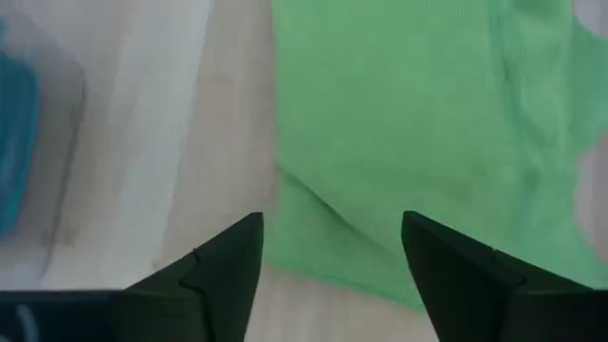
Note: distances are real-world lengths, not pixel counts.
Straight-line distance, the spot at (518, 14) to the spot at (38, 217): 335 millimeters.
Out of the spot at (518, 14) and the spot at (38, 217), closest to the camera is the spot at (38, 217).
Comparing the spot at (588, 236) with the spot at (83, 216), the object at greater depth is the spot at (588, 236).
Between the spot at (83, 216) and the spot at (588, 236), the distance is 324 millimeters.
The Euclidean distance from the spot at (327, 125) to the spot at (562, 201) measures 172 millimeters.
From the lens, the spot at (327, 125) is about 195 millimeters away.
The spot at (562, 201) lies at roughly 210 millimeters from the camera.
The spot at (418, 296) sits 192 millimeters from the camera.
